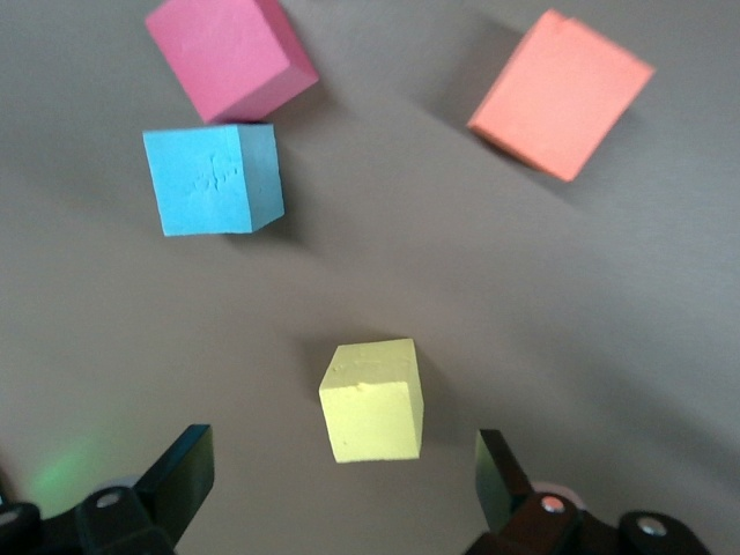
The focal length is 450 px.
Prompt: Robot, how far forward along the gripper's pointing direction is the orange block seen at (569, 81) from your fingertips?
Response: 7.2 cm

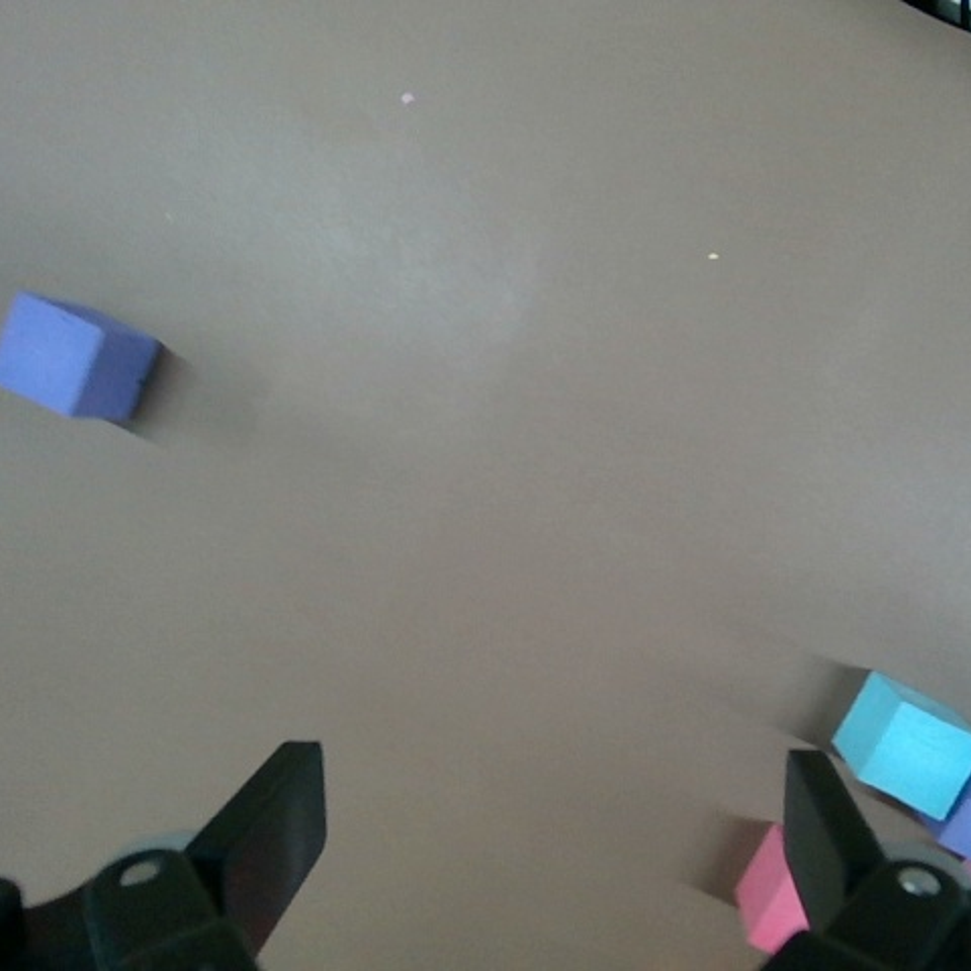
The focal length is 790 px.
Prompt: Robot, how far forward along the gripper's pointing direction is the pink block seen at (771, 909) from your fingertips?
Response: 31.2 cm

